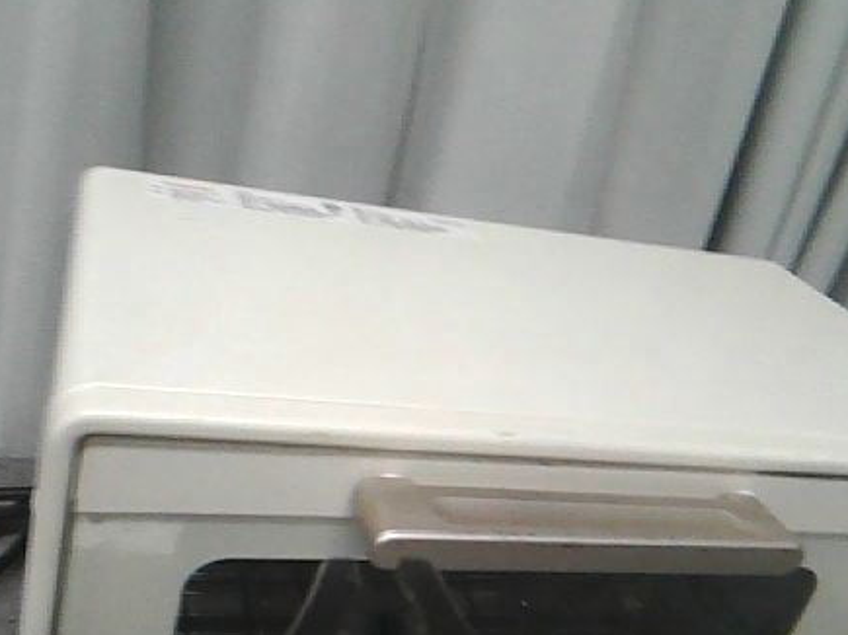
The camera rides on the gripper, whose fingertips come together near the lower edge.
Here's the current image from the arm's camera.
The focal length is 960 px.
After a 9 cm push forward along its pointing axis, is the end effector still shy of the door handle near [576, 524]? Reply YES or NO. YES
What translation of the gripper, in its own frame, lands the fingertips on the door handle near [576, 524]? right: 5.7 cm; down: 6.6 cm; forward: 13.7 cm
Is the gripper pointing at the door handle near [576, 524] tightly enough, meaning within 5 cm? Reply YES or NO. NO
